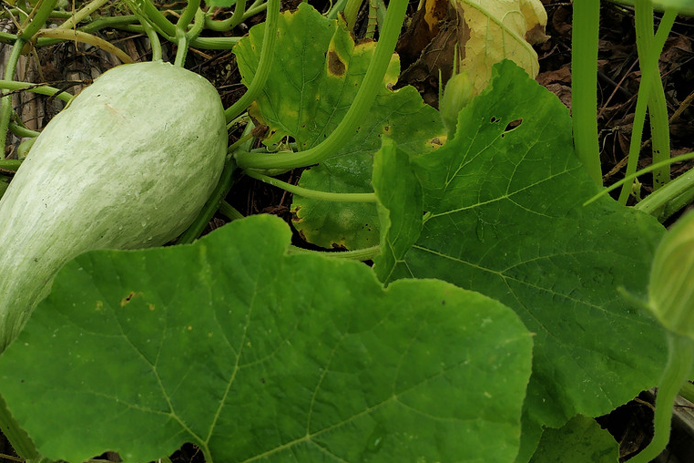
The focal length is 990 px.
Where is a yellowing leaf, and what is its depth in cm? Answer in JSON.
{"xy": [482, 25], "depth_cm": 74.2}
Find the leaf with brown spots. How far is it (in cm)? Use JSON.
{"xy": [318, 111], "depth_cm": 70.4}
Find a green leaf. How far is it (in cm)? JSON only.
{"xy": [543, 247], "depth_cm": 56.4}
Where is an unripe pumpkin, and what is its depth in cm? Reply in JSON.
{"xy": [96, 190], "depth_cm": 62.1}
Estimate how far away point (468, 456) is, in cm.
48.1
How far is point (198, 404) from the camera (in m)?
0.51
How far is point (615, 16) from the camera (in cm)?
84.1
